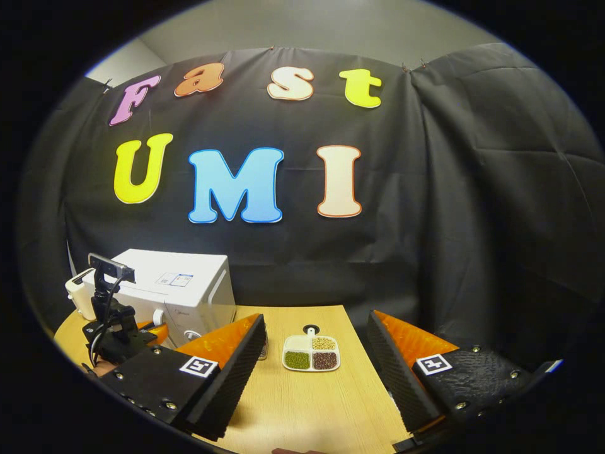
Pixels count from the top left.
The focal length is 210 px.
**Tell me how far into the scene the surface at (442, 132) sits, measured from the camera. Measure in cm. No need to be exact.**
53 centimeters.

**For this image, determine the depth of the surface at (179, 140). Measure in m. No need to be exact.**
0.58 meters.

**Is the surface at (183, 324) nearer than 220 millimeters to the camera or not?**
No.

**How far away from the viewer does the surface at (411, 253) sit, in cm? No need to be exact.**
66 centimeters.

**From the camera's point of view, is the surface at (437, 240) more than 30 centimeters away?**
Yes.

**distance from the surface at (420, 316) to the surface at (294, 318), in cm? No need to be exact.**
48 centimeters.

